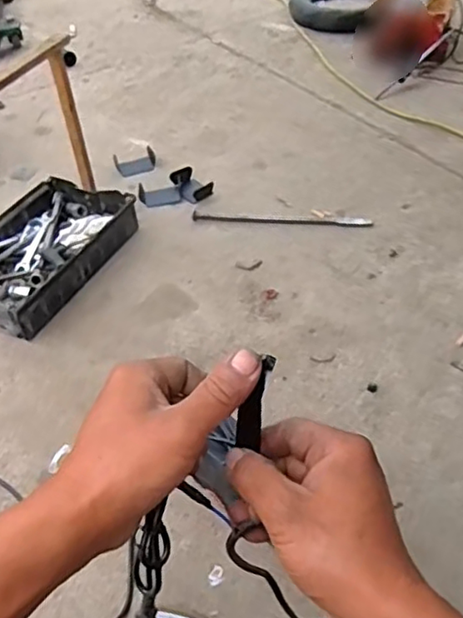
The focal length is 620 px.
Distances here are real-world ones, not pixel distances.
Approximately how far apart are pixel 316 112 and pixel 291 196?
0.299 m

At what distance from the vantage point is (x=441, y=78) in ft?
4.642

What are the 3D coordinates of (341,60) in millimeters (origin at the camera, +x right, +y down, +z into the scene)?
(261, -591, 1514)

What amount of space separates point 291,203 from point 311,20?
0.708 metres

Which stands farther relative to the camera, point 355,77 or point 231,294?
point 355,77

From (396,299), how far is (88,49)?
111.2 centimetres

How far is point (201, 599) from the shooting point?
0.723m

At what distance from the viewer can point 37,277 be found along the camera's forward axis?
1053 mm

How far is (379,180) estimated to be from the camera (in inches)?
47.58

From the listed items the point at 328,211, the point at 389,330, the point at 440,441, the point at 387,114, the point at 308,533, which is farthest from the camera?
the point at 387,114

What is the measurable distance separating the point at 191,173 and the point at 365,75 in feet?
1.685

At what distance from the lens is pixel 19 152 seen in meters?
1.363

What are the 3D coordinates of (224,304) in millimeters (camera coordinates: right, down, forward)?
(-12, -7, 1033)

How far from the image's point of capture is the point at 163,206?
3.943 ft

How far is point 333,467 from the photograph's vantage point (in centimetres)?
32.9

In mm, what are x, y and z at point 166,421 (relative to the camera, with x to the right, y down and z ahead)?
(-33, 58, 317)

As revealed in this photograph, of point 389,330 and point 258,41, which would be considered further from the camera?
point 258,41

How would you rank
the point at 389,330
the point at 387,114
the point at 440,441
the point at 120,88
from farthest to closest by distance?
the point at 120,88 > the point at 387,114 > the point at 389,330 > the point at 440,441

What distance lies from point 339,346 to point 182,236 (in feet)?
1.218

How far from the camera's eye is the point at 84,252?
3.413 feet

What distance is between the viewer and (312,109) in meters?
1.399

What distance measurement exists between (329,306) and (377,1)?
0.903m
